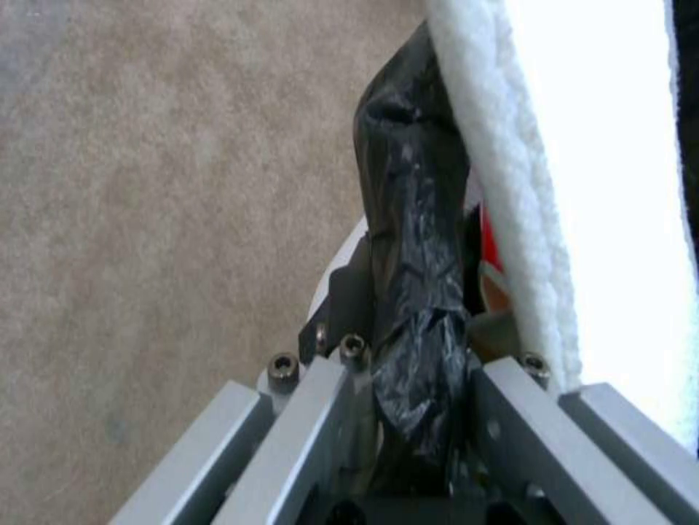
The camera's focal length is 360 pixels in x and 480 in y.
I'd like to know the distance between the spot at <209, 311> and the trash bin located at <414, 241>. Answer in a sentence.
The direct distance between the spot at <209, 311> and the trash bin located at <414, 241> works out to 393 millimetres.
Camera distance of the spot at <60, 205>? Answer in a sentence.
The camera is separated from the spot at <60, 205> by 415 millimetres.
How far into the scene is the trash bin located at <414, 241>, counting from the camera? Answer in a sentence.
The z-distance from the camera to the trash bin located at <414, 241> is 96 millimetres.
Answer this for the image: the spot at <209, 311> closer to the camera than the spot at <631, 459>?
no
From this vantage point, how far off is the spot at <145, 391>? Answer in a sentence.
Relative to the camera, the spot at <145, 391> sits at a depth of 383 millimetres.
